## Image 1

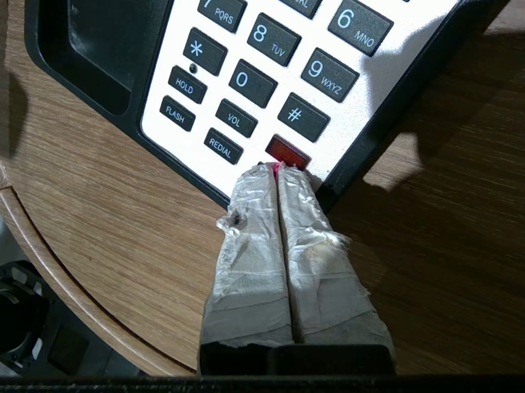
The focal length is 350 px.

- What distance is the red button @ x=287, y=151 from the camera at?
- That's 4.6 inches.
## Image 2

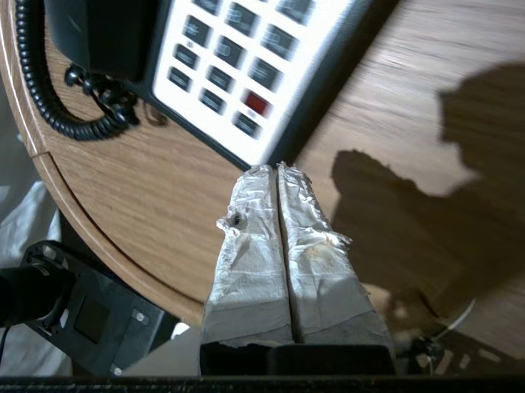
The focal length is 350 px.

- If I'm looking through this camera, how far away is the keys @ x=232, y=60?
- Approximately 5.9 inches.
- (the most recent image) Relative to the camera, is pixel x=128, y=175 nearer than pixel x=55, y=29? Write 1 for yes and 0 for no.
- 0
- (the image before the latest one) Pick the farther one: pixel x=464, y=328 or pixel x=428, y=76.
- The more distant is pixel x=464, y=328.
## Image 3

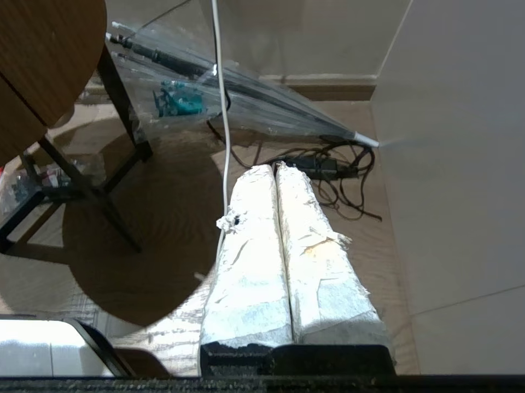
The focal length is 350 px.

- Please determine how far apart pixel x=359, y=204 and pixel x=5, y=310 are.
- Just about 29.9 inches.
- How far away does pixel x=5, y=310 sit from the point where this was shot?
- 26.2 inches, roughly.
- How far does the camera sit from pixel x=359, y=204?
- Depth: 30.1 inches.
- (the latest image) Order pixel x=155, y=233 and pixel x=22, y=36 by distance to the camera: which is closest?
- Pixel x=22, y=36 is closest.
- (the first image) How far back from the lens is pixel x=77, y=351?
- About 17.7 inches.
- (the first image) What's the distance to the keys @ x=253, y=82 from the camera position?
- Close to 4.4 inches.
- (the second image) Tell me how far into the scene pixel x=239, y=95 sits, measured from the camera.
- The depth is 6.1 inches.
